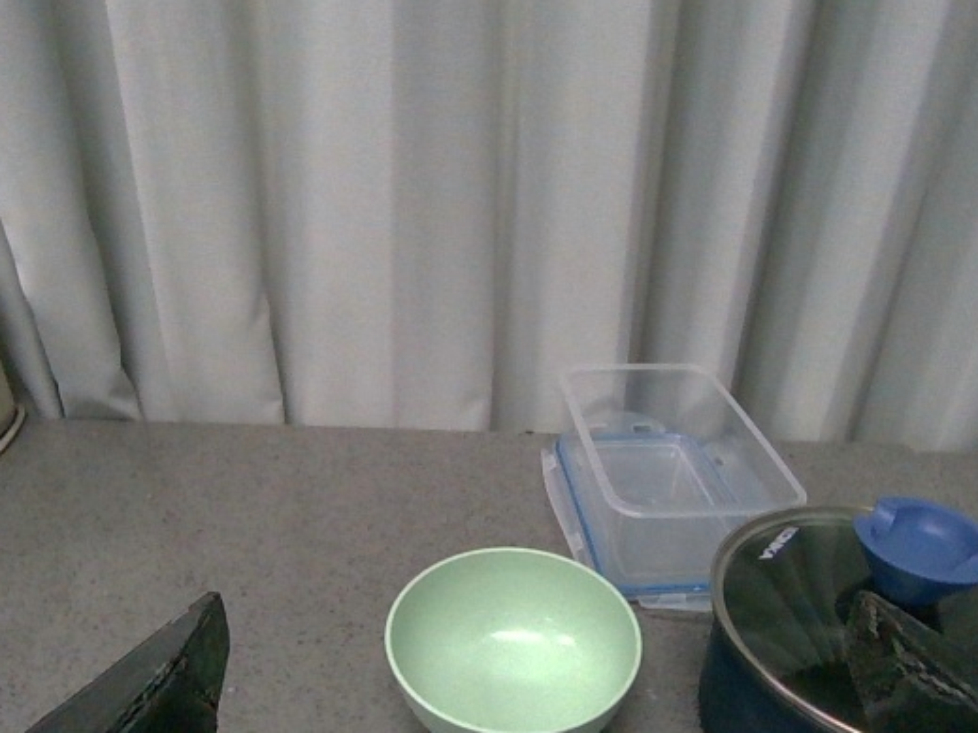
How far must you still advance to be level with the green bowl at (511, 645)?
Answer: 25.5 cm more.
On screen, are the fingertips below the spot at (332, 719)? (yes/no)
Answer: No.
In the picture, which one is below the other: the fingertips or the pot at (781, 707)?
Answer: The pot at (781, 707) appears below the fingertips in the picture.
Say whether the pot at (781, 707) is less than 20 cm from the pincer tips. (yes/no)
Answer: no
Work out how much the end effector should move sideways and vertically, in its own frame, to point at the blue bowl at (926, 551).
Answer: Move the gripper 20.5 cm right and 14.4 cm down.
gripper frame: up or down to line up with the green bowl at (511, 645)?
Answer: It's down.
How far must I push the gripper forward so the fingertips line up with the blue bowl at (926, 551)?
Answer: Approximately 19.6 cm.
